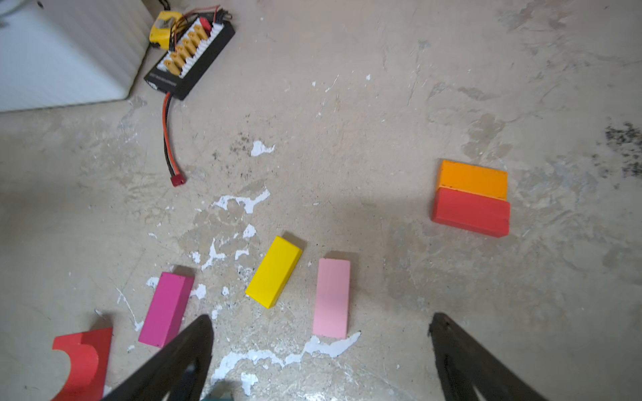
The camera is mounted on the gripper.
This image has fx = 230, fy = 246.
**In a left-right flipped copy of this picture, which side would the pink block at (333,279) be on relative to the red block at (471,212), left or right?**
right

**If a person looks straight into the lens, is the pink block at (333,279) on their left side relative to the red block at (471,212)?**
no

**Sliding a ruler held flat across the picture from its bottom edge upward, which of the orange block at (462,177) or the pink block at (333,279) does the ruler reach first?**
the pink block

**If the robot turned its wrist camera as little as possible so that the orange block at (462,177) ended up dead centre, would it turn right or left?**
right

